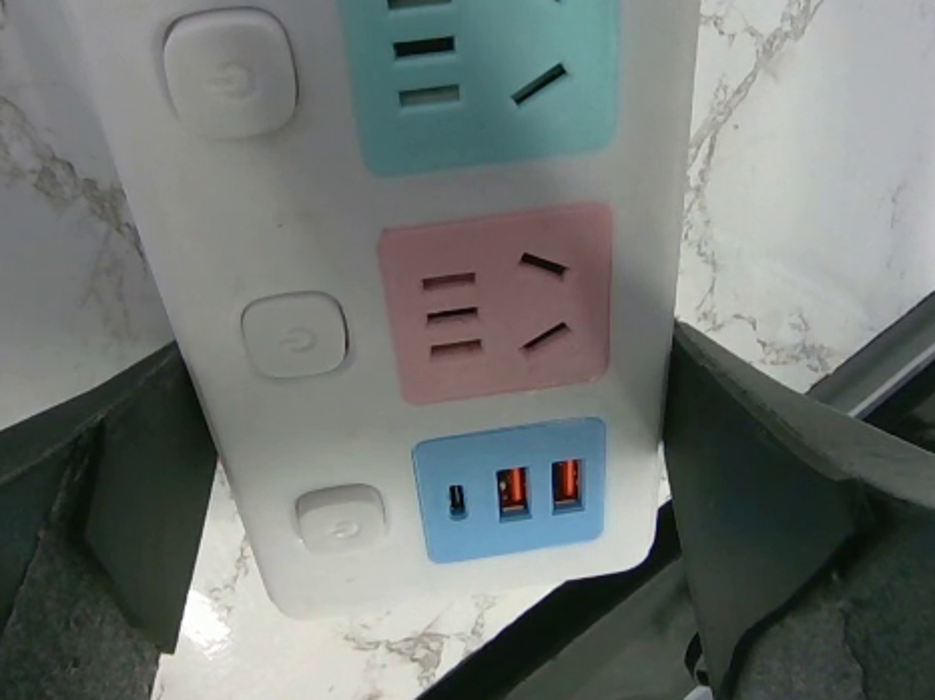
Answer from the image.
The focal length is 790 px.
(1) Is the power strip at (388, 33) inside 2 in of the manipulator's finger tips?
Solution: no
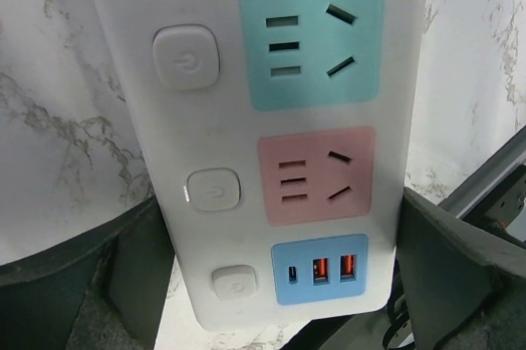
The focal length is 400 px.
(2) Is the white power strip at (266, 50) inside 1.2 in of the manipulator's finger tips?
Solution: no
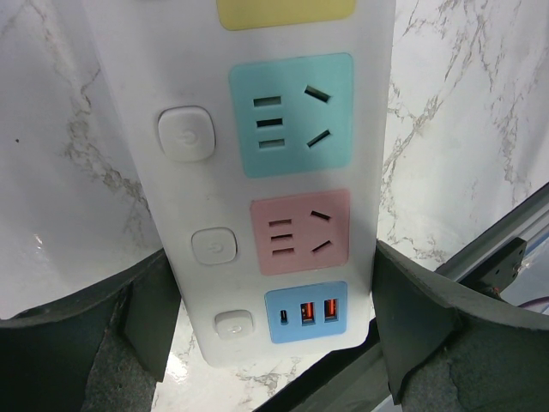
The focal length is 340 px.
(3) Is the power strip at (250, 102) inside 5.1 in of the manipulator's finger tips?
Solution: yes
